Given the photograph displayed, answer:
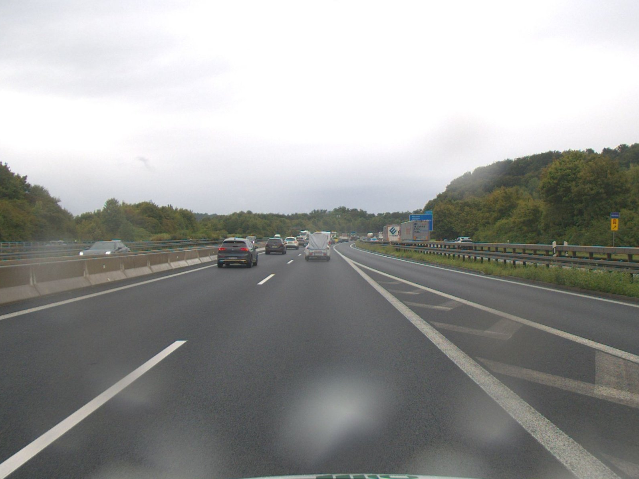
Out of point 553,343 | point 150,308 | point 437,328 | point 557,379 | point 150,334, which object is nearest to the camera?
point 557,379

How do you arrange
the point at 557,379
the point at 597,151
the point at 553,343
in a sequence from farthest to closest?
the point at 597,151 > the point at 553,343 > the point at 557,379

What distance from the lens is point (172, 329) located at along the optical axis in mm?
10809

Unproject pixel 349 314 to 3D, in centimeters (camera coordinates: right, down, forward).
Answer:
(61, 146, 1320)

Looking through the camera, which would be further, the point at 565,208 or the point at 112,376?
the point at 565,208

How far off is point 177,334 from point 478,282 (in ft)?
49.0

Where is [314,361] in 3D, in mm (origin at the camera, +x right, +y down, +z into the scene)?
(-57, 1451, 8061)

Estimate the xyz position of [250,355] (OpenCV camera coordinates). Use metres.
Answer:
(-0.91, 1.46, 8.53)

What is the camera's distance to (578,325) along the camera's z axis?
1167 centimetres

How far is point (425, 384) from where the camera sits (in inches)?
275

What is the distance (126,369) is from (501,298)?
38.3ft

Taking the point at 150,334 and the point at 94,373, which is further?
the point at 150,334

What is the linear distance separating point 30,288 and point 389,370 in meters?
11.1

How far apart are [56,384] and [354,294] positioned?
11376 millimetres

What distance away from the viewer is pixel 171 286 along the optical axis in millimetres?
19926

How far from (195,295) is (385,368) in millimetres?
10354

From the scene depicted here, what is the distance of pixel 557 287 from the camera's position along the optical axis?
20.4 m

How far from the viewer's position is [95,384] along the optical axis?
6.86 metres

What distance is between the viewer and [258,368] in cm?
770

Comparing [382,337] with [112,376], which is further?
[382,337]

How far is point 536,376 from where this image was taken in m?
7.22

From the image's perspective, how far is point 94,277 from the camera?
20.0 meters

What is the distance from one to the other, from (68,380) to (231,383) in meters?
1.74
